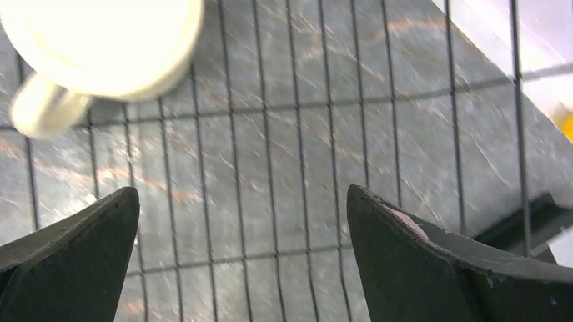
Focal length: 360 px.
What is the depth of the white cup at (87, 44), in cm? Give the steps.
Actual size ≈ 9.0 cm
Edges: (12, 44), (195, 44)
Size in the image = 195 − 12 = 183 px
Depth = focal length × actual size ÷ size in the image = 360 × 9.0 ÷ 183 = 17.7 cm
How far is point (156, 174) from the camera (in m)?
0.294
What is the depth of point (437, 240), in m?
0.088
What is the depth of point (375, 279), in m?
0.115
